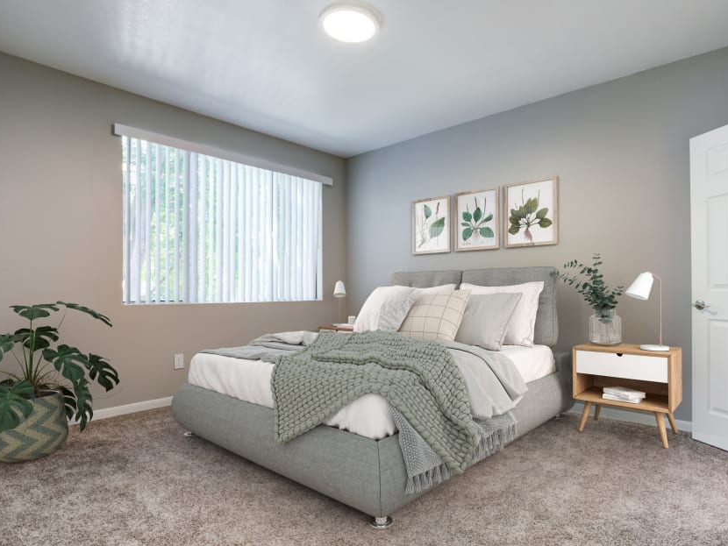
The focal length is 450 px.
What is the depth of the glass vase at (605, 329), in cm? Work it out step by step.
Endpoints: (605, 309), (605, 345)
Actual size ≈ 24.7 cm
Apparent size = 345 - 309 = 36 px
Depth = focal length · actual size / apparent size = 450 · 24.7 / 36 = 308.8 cm
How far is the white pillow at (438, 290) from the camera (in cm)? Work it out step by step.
Endpoints: (414, 292), (456, 287)
Actual size ≈ 34.7 cm
Apparent size = √((456 - 414)² + (292 - 287)²) = 42 px
Depth = focal length · actual size / apparent size = 450 · 34.7 / 42 = 371.8 cm
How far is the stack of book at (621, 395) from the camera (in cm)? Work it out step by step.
Endpoints: (602, 390), (645, 397)
Actual size ≈ 27.6 cm
Apparent size = √((645 - 602)² + (397 - 390)²) = 44 px
Depth = focal length · actual size / apparent size = 450 · 27.6 / 44 = 282.3 cm
